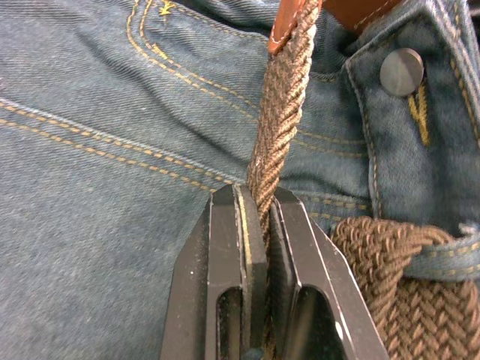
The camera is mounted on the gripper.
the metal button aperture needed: 15 mm
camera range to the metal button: 105 mm
